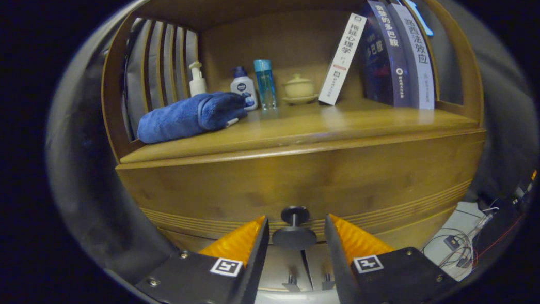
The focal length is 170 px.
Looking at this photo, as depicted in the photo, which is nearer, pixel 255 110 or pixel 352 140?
pixel 352 140

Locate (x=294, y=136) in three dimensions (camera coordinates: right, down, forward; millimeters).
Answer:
(19, -14, 135)

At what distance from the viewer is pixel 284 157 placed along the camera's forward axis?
132 millimetres

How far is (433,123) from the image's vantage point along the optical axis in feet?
0.352

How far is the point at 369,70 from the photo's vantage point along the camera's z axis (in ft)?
0.945

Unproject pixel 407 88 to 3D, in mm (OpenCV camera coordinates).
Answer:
(217, -124, 190)

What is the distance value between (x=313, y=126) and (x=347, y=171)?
58 mm

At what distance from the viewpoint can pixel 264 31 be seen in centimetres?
37.5

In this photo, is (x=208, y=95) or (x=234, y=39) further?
(x=234, y=39)

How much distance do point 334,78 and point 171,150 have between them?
288 mm

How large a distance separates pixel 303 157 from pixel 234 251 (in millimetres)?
94

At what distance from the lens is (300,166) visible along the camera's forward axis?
0.133 meters

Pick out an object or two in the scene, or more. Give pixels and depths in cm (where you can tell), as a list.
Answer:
- lidded cup (298,88): 34.0 cm
- clear blue bottle (265,83)
- white bottle (243,88): 39.3 cm
- rolled blue towel (190,116): 19.9 cm
- wooden countertop (334,122): 15.7 cm
- pump bottle (197,81): 37.1 cm

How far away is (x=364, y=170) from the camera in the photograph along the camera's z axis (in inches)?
4.99

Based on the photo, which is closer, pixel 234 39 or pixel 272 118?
pixel 272 118

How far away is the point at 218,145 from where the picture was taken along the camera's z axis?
15.1cm

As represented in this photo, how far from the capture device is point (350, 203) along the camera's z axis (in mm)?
145

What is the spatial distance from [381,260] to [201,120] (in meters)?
0.232
